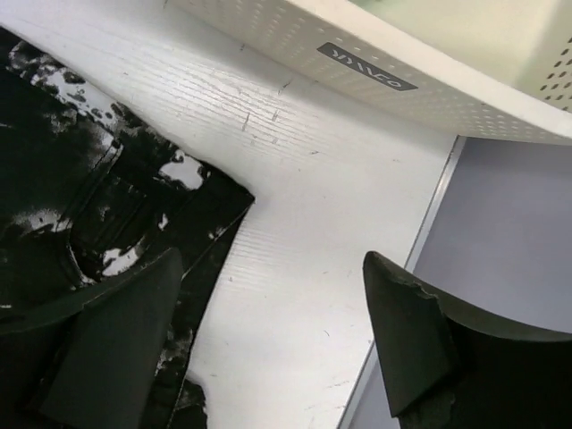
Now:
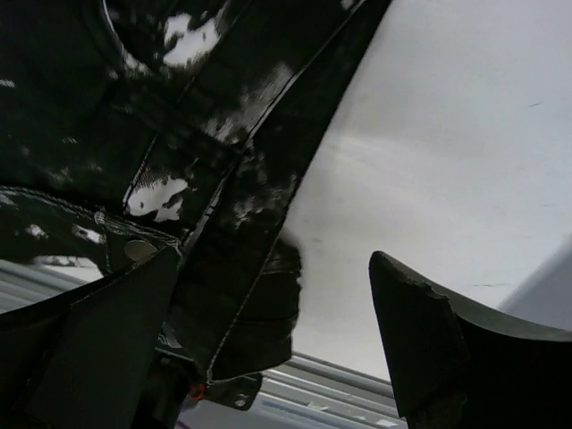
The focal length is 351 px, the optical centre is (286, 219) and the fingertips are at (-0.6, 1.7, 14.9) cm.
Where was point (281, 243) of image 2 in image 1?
[188, 382]
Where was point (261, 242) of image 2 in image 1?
[174, 382]
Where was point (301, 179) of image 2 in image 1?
[196, 331]
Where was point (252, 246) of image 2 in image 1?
[167, 386]
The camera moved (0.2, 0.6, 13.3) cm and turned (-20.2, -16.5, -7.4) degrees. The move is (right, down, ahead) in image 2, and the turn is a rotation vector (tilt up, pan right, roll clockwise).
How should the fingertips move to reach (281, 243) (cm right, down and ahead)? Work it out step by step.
Same point in image 1: (188, 382)
Lens distortion: small
Corrected for the turn = (188, 382) rotated by (20.2, 16.5, 7.4) degrees = (286, 238)
Shift in x = 286 − 281 = 5 px, too small to triangulate
Depth by eye ≈ 24.6 cm
Right of the camera = (x − centre x) × depth / focal length = (281 − 286) × 24.6 / 351 = -0.4 cm
Down from the camera = (y − centre y) × depth / focal length = (243 − 219) × 24.6 / 351 = 1.7 cm
Offset = (right, down, depth) − fingertips = (-0.4, 1.7, 24.6) − (-0.6, 1.7, 14.9) = (0.2, 0.0, 9.7) cm
Between the fingers? no
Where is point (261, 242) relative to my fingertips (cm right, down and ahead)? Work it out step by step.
Same point in image 1: (174, 382)
Lens distortion: small, but the parallax is too slight for a reliable depth
Depth by eye ≈ 20.6 cm
Right of the camera = (x − centre x) × depth / focal length = (261 − 286) × 20.6 / 351 = -1.5 cm
Down from the camera = (y − centre y) × depth / focal length = (242 − 219) × 20.6 / 351 = 1.3 cm
Offset = (right, down, depth) − fingertips = (-1.5, 1.3, 20.6) − (-0.6, 1.7, 14.9) = (-0.9, -0.4, 5.7) cm
Between the fingers? no
